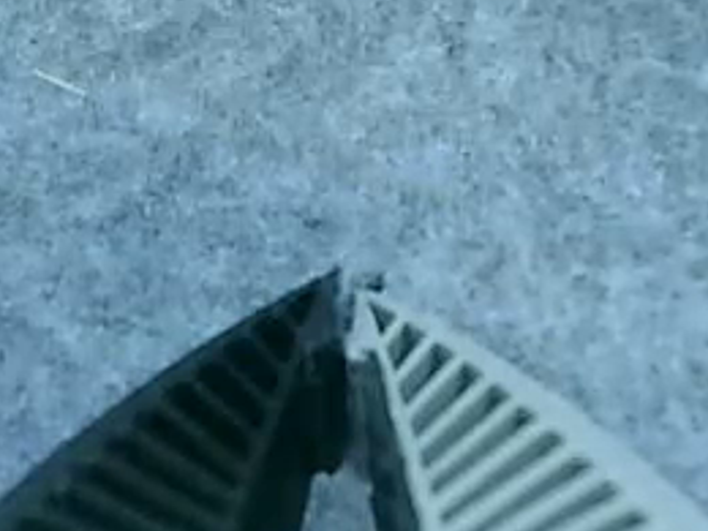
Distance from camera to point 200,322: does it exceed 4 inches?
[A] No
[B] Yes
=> B
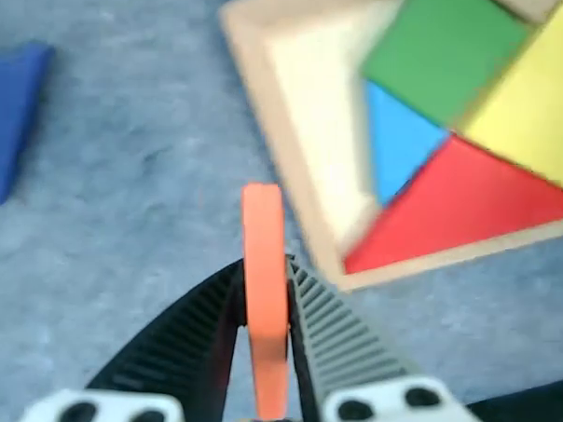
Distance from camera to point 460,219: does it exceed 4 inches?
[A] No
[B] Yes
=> B
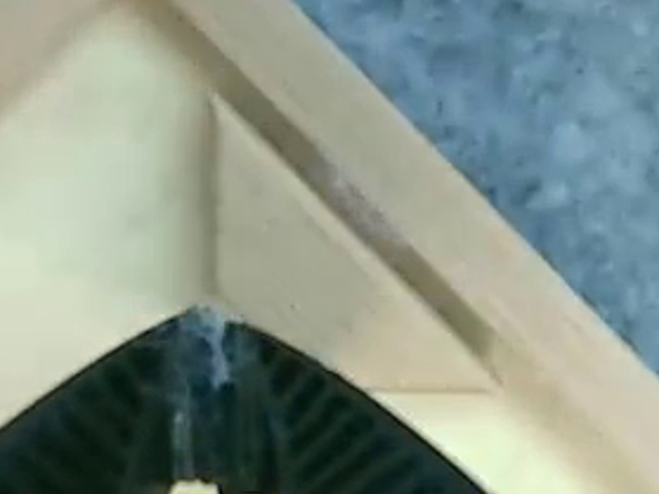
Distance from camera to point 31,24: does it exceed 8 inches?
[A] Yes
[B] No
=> B
